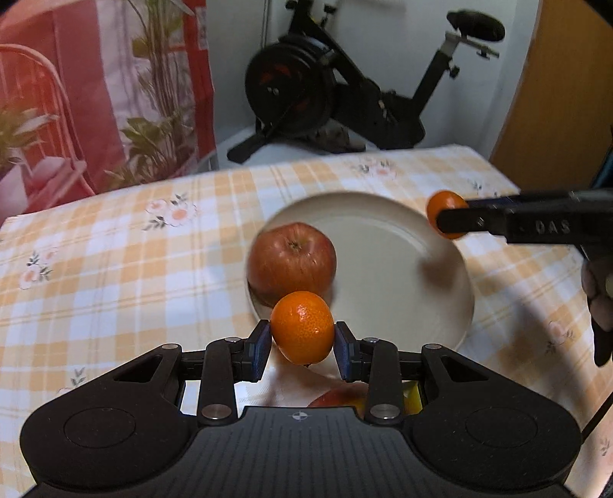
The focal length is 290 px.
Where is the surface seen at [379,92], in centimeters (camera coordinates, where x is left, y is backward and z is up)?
(-26.7, -81.1, 55.9)

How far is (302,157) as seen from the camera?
4.268ft

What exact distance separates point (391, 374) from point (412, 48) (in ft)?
4.52

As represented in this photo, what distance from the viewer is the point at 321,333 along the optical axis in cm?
13.9

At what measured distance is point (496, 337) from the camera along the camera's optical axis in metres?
0.21

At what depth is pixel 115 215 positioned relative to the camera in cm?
29.6

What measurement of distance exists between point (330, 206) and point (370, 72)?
4.002 ft

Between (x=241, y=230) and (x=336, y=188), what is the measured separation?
0.13 meters

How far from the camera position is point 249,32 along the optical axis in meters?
1.08

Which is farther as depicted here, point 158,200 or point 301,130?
point 301,130

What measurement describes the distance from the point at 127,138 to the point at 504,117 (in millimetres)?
1383

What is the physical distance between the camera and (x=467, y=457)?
0.129ft

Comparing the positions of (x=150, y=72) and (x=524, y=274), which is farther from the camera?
(x=150, y=72)

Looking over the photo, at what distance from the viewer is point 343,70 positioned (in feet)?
3.13

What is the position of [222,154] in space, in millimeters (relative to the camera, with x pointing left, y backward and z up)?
(372, -1285, 505)

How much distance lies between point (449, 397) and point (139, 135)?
778 millimetres

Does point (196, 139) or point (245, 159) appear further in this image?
point (245, 159)

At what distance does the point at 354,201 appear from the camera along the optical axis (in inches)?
11.48

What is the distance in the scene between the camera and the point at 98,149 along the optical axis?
49.3 centimetres

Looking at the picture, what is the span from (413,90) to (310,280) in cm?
129.8

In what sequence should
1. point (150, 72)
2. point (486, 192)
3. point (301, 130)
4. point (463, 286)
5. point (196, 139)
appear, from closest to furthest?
point (463, 286)
point (486, 192)
point (150, 72)
point (196, 139)
point (301, 130)

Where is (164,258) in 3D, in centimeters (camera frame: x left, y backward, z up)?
(13.2, -25.8, 0.1)

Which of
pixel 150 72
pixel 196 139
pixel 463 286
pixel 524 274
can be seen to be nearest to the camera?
pixel 463 286
